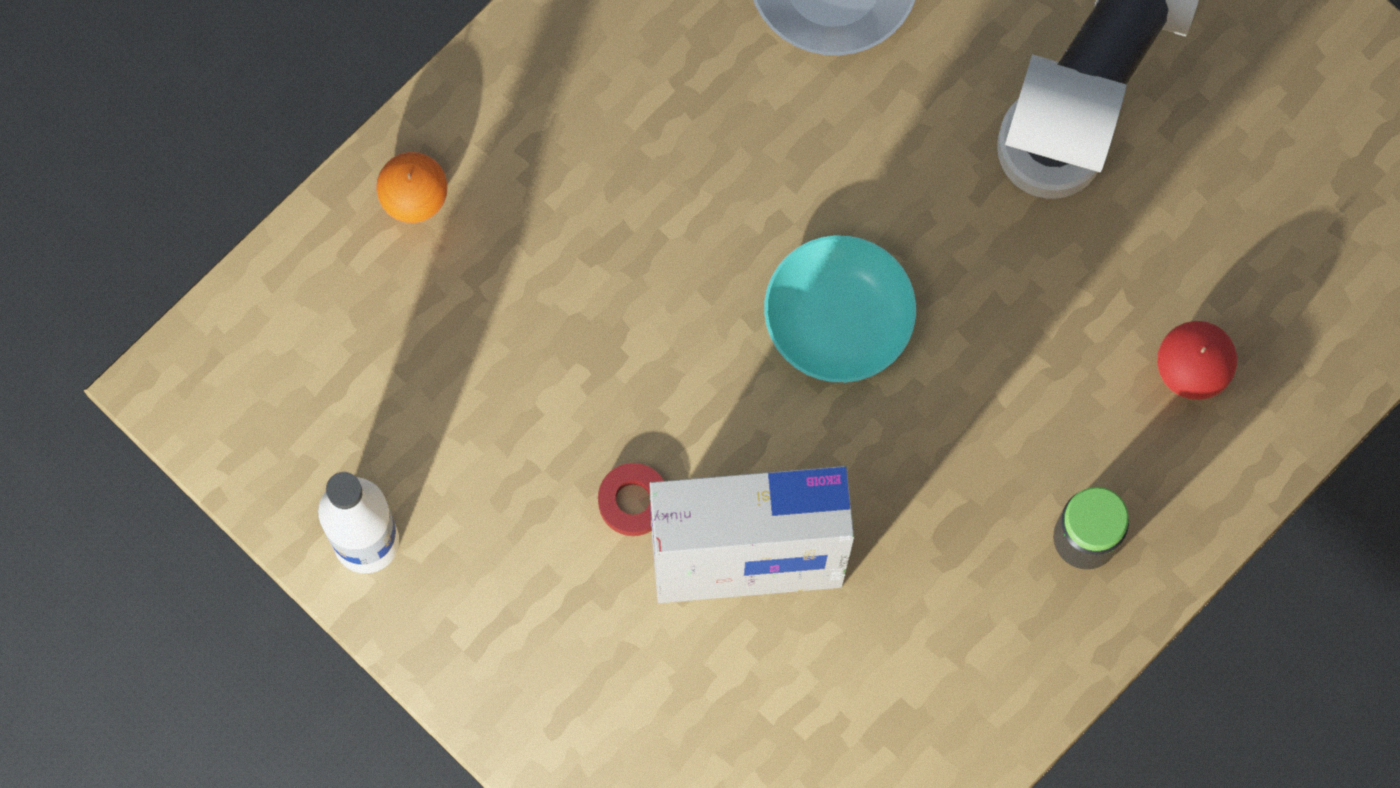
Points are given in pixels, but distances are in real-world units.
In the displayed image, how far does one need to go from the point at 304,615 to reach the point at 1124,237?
3.579 ft

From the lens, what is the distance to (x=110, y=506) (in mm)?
3976

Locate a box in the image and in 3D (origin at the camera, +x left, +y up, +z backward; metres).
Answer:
(751, 534), at (-0.044, -0.119, -3.043)

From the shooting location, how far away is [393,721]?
3923 mm

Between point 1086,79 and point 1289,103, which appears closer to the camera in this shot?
point 1086,79

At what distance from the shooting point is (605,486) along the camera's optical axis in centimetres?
328.0

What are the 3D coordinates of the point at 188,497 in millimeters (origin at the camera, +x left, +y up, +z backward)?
(565, -114, -3979)

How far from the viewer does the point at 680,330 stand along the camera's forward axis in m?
3.334

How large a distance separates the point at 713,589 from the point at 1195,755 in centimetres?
89.4

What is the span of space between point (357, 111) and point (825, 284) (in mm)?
924

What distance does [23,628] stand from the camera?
3.944 metres

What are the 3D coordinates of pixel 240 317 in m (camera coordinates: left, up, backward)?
(0.425, 0.071, -3.334)

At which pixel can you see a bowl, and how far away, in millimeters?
(840, 308), 3335 millimeters

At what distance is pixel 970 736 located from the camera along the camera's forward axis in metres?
3.248

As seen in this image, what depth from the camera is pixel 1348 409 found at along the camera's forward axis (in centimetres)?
332.0

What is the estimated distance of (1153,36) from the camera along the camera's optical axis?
3.063 m

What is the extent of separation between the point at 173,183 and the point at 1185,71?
4.092ft

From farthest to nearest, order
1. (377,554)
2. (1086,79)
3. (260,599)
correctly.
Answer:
(260,599), (377,554), (1086,79)
